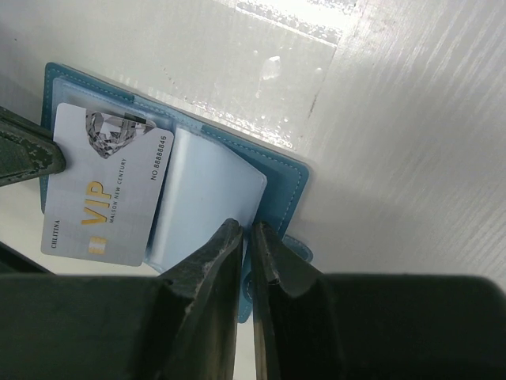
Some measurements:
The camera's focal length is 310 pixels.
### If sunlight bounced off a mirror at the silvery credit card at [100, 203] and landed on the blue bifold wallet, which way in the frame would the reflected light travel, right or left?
Right

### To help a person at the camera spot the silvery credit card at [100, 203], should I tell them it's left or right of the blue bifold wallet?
Left

